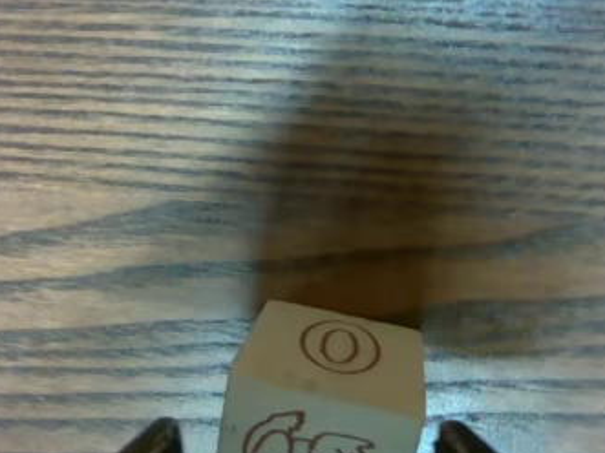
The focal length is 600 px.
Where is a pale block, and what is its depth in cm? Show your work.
Location: (324, 391)
Endpoints: (226, 409), (415, 451)
Size in the image = √((415 − 226)² + (451 − 409)²) = 194 px
Actual size ≈ 2.9 cm
Depth = focal length × actual size / size in the image = 600 × 2.9 / 194 = 9.0 cm
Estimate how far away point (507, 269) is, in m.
0.110
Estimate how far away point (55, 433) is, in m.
0.134
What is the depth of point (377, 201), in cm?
11.0
